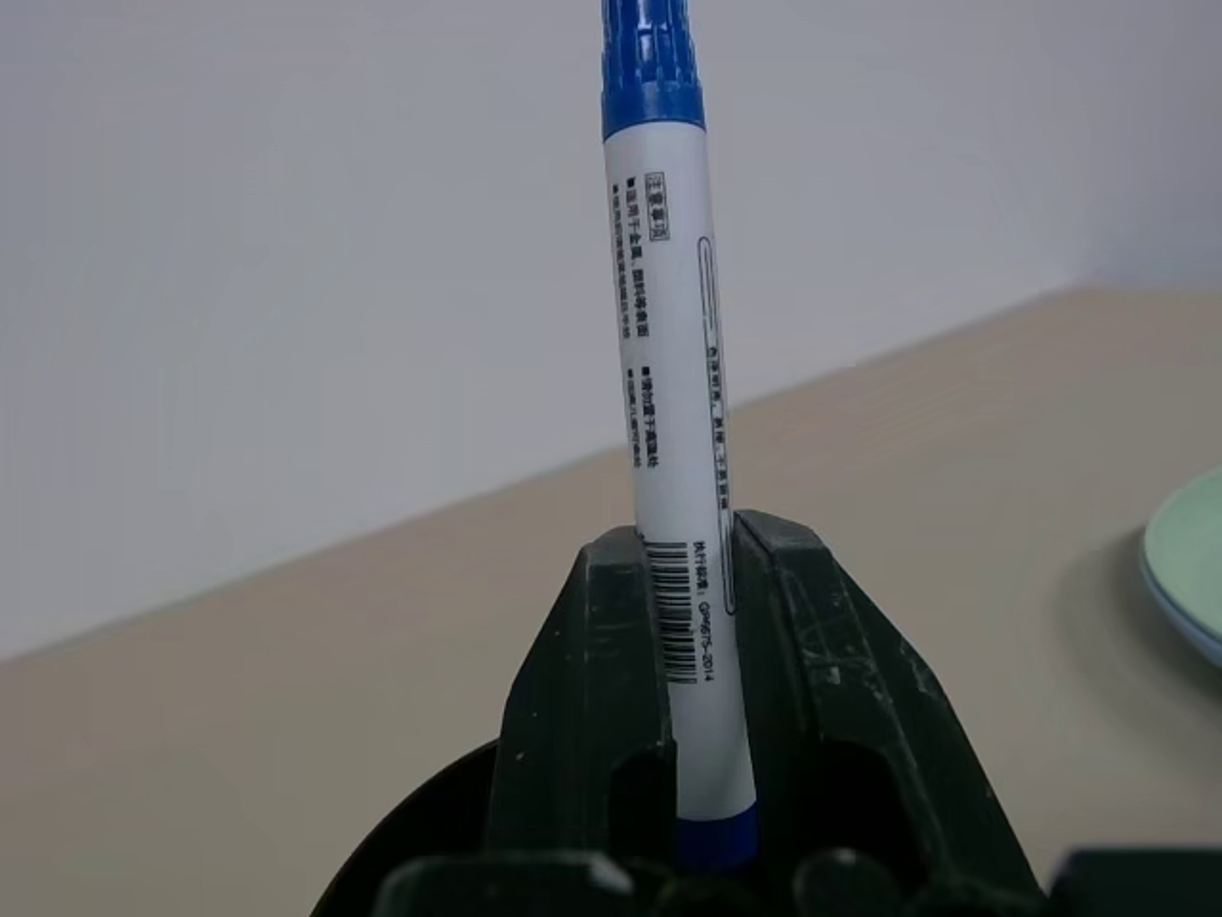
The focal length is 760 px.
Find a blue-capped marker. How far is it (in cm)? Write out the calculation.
Pixel: (663, 253)
Opposite edges: (628, 438), (723, 431)
Span in the image = sqrt((723 - 628)**2 + (438 - 431)**2) = 95 px
True span ~ 1.2 cm
Depth = focal length * true span / span in the image = 760 * 1.2 / 95 = 9.6 cm
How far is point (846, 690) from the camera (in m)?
0.063
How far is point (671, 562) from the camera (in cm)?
9.2
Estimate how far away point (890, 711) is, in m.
0.062
